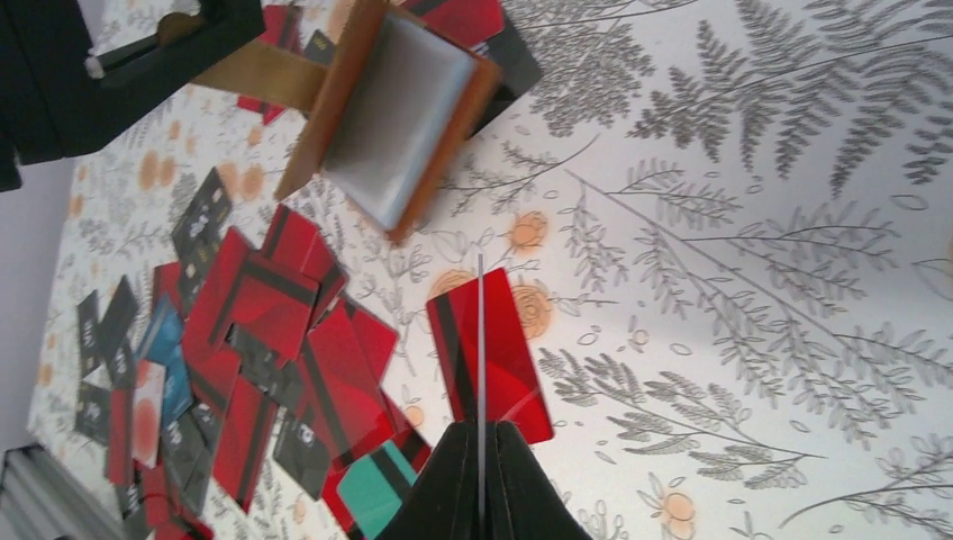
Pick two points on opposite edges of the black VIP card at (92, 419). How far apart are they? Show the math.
True size ≈ 5.3 cm
Edge pixels: (91, 438), (96, 386)
Size in the image = √((96 - 91)² + (438 - 386)²) = 52 px
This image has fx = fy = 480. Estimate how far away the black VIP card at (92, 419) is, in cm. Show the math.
Depth = focal length × true size / size in the image = 480 × 5.3 / 52 = 48.9 cm
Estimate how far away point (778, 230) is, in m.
0.180
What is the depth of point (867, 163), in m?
0.167
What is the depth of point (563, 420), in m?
0.218
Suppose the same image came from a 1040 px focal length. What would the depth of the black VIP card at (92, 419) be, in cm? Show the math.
Depth = focal length × true size / size in the image = 1040 × 5.3 / 52 = 106.0 cm
